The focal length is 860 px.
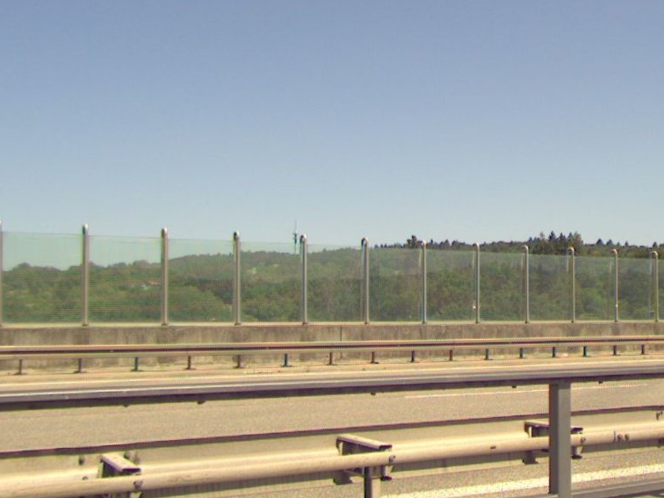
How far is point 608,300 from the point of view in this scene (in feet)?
99.7

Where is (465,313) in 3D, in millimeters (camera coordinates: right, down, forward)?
(4339, 2033, 27678)

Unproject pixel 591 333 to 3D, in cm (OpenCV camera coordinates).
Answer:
(877, 273, 2832)

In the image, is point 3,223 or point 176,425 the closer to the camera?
point 176,425

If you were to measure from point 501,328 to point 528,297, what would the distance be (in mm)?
1544

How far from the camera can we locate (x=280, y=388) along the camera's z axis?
1591 centimetres

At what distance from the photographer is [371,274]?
86.3 feet

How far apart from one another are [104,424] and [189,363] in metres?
11.3

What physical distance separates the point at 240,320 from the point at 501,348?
8.79 m

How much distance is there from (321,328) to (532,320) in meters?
7.76

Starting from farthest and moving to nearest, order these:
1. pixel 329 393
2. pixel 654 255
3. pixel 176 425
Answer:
pixel 654 255 > pixel 329 393 > pixel 176 425

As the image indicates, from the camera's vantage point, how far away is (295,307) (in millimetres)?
25500

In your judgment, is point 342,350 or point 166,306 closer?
point 166,306

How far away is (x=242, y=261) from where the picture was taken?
24.6 m

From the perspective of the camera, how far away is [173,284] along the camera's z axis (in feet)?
78.6

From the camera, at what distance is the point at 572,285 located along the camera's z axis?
29.5m

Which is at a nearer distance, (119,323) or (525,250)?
(119,323)

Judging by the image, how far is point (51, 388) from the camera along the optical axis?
1033 cm

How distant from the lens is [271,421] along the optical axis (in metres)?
11.5

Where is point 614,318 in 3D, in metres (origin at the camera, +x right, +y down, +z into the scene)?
(10.13, 2.38, 30.05)

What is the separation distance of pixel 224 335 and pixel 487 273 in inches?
370

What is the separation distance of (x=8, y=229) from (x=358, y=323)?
9.77 m

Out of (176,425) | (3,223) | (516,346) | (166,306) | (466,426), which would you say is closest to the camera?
(466,426)
